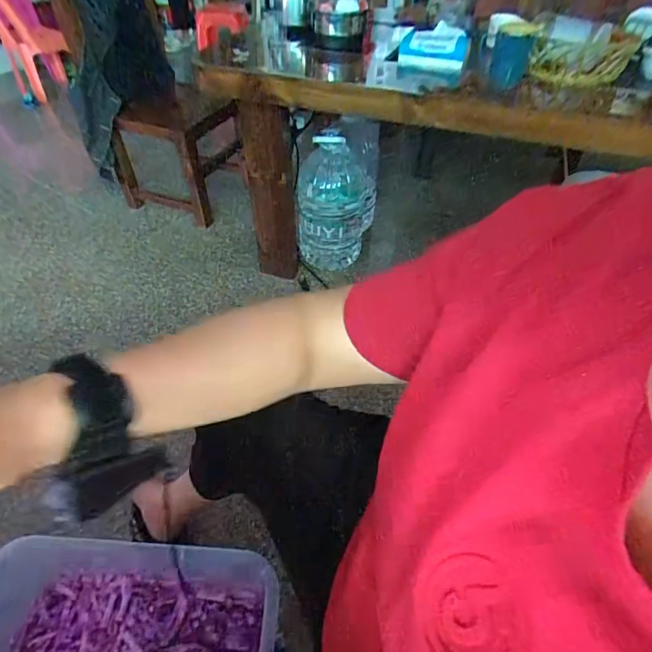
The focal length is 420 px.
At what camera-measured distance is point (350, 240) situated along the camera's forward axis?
1.50 metres

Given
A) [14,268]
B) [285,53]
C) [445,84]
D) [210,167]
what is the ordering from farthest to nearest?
[210,167], [14,268], [285,53], [445,84]

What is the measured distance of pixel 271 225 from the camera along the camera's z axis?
159.8 centimetres

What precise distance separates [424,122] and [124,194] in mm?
1465

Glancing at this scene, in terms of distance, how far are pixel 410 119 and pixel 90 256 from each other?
1366mm

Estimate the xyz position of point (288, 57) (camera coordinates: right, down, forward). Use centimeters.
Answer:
(-10.9, -78.1, 123.1)

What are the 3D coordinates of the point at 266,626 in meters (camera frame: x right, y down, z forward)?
(-0.087, 0.441, 0.621)

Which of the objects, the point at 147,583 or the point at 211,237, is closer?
the point at 147,583

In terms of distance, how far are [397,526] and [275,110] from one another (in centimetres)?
110.3

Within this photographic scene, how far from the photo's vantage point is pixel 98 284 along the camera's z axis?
5.114 ft

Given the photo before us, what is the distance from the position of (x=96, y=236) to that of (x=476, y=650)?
6.464 feet

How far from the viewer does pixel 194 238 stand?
5.778 ft

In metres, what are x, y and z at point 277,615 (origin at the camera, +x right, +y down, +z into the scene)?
(-0.072, 0.430, 0.630)

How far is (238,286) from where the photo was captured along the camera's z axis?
59.76 inches

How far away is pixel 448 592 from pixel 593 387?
4.84 inches

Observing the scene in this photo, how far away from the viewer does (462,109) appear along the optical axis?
37.45 inches

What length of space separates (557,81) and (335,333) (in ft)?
3.27

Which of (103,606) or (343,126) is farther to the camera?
(343,126)

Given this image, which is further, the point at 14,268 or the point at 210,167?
the point at 210,167

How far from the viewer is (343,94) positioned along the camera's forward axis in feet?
3.02

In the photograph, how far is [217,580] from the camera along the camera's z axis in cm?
76.3

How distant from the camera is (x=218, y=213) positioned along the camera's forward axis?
188.8 cm

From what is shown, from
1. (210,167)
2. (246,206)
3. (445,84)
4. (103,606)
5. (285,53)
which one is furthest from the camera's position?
(246,206)
